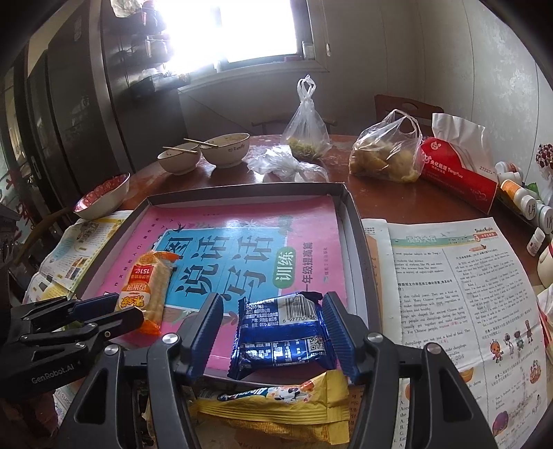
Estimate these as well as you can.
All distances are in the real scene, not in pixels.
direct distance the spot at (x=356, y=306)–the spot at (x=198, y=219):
0.23 meters
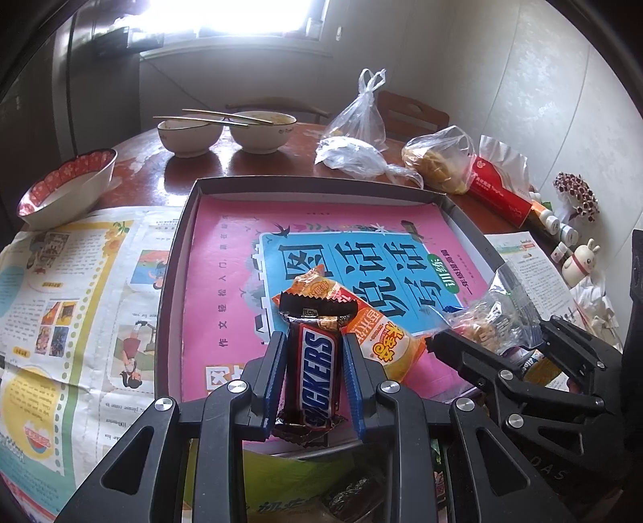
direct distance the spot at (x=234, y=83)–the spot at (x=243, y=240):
1.14 meters
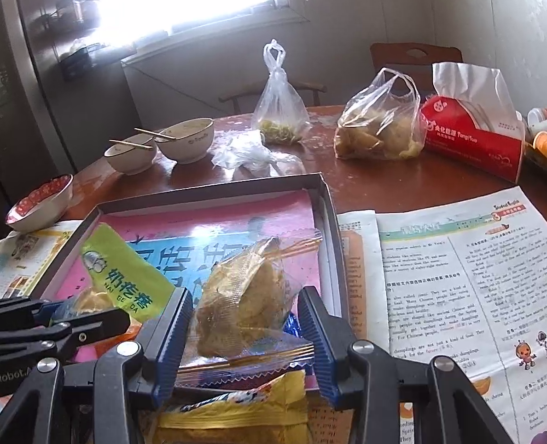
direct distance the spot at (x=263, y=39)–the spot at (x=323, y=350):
1.32 meters
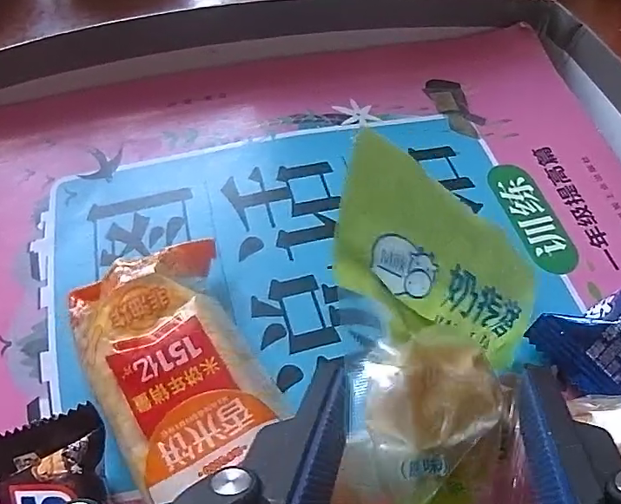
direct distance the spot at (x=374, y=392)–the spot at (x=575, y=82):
0.20 meters
